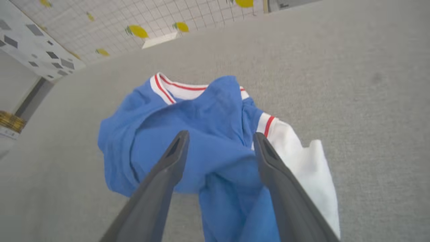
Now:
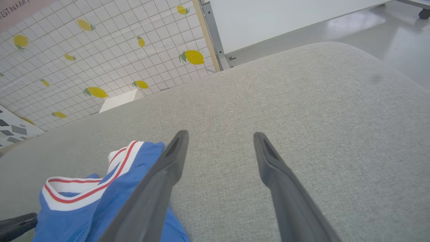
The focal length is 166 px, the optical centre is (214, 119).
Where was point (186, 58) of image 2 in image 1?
[234, 0]
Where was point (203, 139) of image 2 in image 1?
[263, 76]
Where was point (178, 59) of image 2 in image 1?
[225, 0]
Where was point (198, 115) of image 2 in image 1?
[258, 52]
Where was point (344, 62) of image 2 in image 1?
out of view
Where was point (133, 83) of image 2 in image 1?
[173, 24]
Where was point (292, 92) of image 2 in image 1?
[378, 37]
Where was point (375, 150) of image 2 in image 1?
out of view
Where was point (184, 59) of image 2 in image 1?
[232, 1]
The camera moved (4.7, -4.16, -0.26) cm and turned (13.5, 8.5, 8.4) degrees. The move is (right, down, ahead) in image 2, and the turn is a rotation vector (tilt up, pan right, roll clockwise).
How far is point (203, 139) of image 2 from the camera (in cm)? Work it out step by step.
Match in image 1: (263, 76)
Lens distortion: small
Corrected for the turn = (263, 76) rotated by (-13.5, -8.5, -8.4) degrees = (232, 112)
Parallax in x = 232 - 203 = 29 px
Pixels from centre = 232 - 214 = 18 px
Depth = (focal length · move right - pixels from centre · move ahead) / parallax = (166 · 4.7 - 18 · (-0.26)) / 29 = (780.2 - (-4.68)) / 29 = 784.88 / 29 = 27.1 cm
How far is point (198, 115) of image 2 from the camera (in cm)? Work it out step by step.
Match in image 1: (258, 52)
Lens distortion: small
Corrected for the turn = (258, 52) rotated by (-13.5, -8.5, -8.4) degrees = (224, 92)
Parallax in x = 224 - 198 = 26 px
Pixels from centre = 224 - 214 = 10 px
Depth = (focal length · move right - pixels from centre · move ahead) / parallax = (166 · 4.7 - 10 · (-0.26)) / 26 = (780.2 - (-2.6)) / 26 = 782.8 / 26 = 30.1 cm
